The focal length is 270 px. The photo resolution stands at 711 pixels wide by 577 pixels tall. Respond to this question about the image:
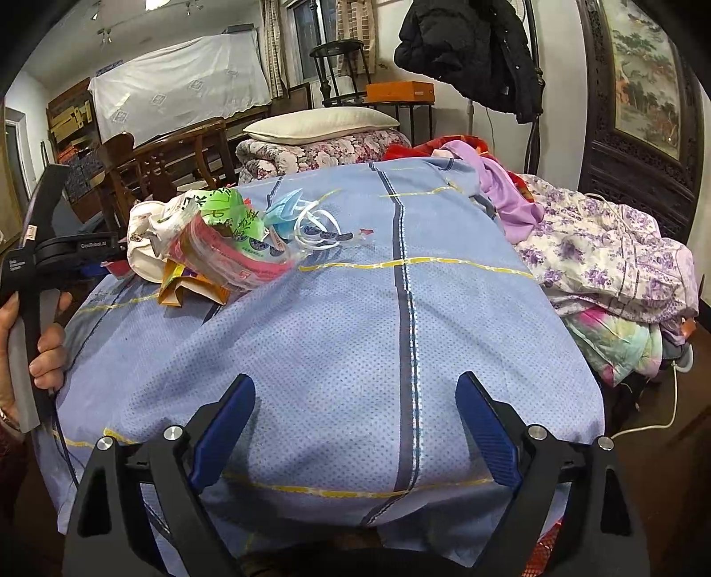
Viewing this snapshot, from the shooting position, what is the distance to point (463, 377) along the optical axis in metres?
0.104

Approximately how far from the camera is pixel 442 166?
1.548 ft

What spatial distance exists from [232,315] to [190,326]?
0.051m

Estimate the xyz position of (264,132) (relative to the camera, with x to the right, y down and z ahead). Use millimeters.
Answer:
(-392, -725, 952)

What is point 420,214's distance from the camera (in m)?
0.251

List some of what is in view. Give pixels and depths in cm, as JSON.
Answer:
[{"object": "blue face mask", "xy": [285, 209], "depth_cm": 20.2}]

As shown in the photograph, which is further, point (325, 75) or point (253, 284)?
point (325, 75)

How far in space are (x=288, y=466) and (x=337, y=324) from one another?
81 mm

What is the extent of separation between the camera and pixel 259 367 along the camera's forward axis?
5.17 inches

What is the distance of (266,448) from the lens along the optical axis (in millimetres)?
99

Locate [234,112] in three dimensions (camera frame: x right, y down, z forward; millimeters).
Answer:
(-1364, -2123, 2274)

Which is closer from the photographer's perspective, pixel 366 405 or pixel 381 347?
pixel 366 405

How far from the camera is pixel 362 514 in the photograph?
0.326 ft

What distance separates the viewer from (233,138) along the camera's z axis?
245.0cm

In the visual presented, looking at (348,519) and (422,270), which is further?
(422,270)

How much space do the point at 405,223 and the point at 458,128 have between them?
4.947 feet

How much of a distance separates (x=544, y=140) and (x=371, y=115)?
904mm

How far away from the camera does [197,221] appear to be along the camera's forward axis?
129mm
